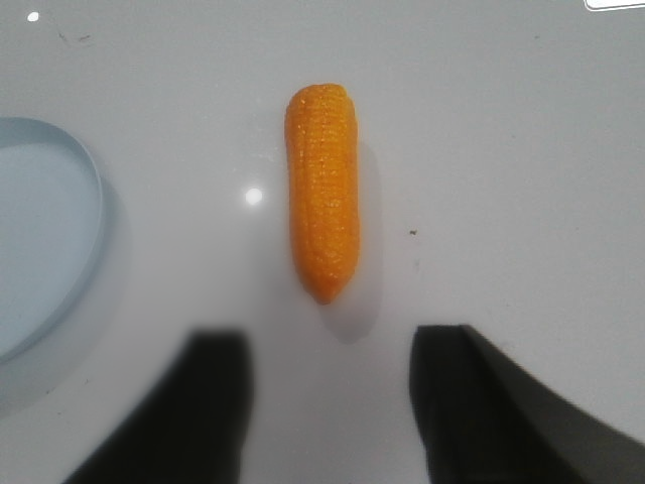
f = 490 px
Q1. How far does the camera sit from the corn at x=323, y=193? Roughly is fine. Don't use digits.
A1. Twenty-seven centimetres

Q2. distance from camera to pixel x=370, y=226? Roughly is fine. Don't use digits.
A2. Thirty-one centimetres

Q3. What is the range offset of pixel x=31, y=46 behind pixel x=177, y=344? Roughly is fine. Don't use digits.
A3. Thirteen centimetres

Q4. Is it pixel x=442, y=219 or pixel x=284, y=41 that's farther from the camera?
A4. Pixel x=284, y=41

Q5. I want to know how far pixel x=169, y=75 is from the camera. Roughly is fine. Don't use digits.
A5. Thirty-eight centimetres

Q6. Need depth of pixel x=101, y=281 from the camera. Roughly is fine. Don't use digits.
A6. Thirty-one centimetres

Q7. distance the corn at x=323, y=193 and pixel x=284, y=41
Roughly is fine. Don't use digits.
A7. Seventeen centimetres

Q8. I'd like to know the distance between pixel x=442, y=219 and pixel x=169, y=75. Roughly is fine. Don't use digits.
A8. Twenty-three centimetres

